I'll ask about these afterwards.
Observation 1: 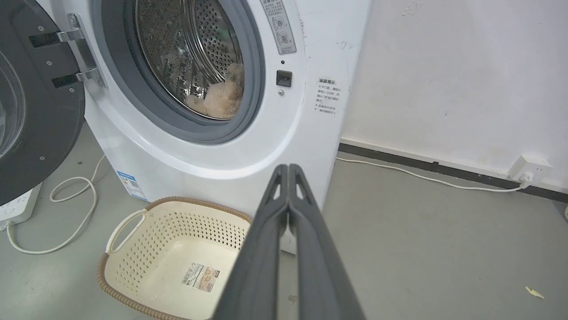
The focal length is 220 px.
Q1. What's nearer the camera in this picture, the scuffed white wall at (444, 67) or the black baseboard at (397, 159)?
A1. the scuffed white wall

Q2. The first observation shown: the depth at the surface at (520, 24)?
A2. 21.2 inches

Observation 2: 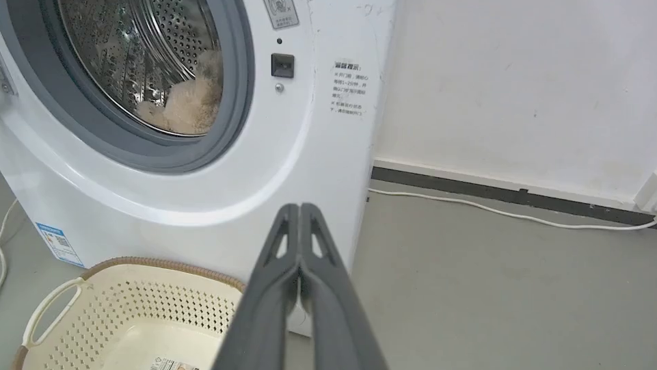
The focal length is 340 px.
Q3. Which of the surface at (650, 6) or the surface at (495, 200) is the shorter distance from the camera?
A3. the surface at (650, 6)

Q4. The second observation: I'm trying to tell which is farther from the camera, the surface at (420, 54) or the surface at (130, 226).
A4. the surface at (420, 54)

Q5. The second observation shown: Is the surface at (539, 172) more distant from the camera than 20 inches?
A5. yep

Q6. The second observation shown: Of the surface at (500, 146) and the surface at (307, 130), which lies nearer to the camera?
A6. the surface at (307, 130)

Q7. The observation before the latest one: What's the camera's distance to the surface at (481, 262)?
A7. 23.5 inches

